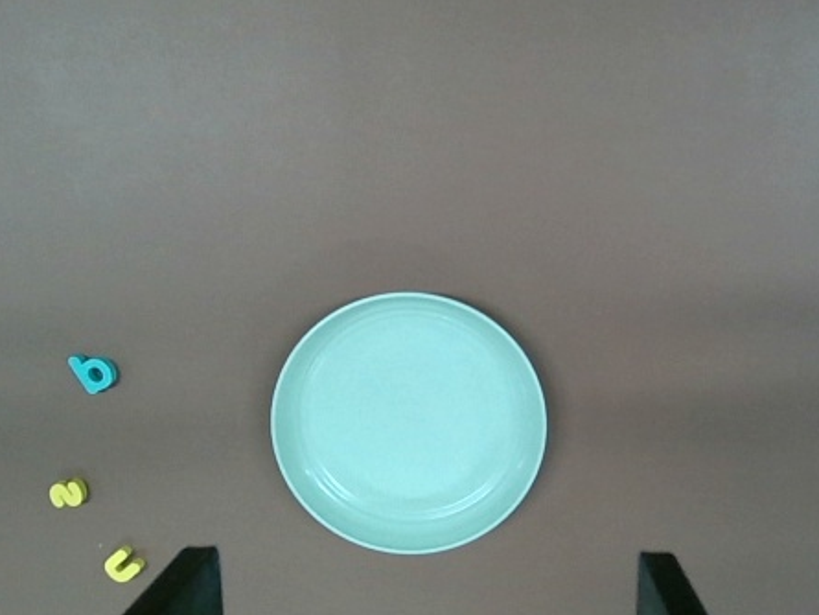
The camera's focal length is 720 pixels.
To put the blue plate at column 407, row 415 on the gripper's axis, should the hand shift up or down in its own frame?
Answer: down
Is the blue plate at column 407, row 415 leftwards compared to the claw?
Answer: yes
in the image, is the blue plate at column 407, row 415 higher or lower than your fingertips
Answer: higher
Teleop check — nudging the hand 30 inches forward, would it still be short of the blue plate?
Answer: no
